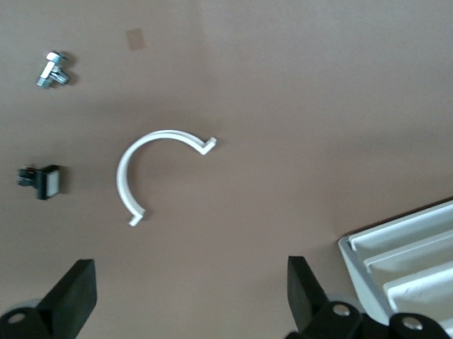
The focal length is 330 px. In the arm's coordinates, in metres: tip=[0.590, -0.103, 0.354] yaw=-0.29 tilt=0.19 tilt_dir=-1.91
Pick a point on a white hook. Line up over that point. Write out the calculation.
White hook: at (124, 167)
Where the gripper would land: (209, 118)
Offset right in the image ~ -0.135 m
Offset up in the image ~ -0.075 m
Image right, in the arm's axes = (cos(yaw), sin(yaw)) = (cos(-0.29), sin(-0.29)) = (0.958, -0.286)
Image up, in the arm's axes = (-sin(yaw), cos(yaw)) = (0.286, 0.958)
Move = offset right * image right + offset up * image up = -0.135 * (0.958, -0.286) + (-0.075) * (0.286, 0.958) = (-0.151, -0.033) m
New position = tip + move = (0.590, -0.103) + (-0.151, -0.033) = (0.439, -0.136) m
Distance to move = sqrt((-0.151)**2 + (-0.033)**2) = 0.155 m
Lined up before moving (within 0.02 m)? 0.155 >= 0.02, so no
